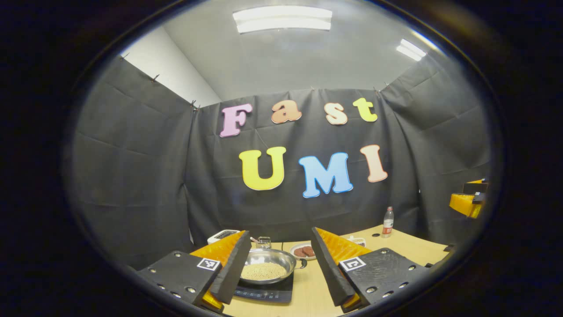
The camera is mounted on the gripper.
Between the spot at pixel (218,70) and the spot at pixel (278,231), the one lying at greater depth is the spot at pixel (218,70).
In this image, the depth of the spot at pixel (346,173) is roughly 0.940 metres.
Going straight from the spot at pixel (398,163) to the spot at pixel (218,70) covers 2.800 metres.
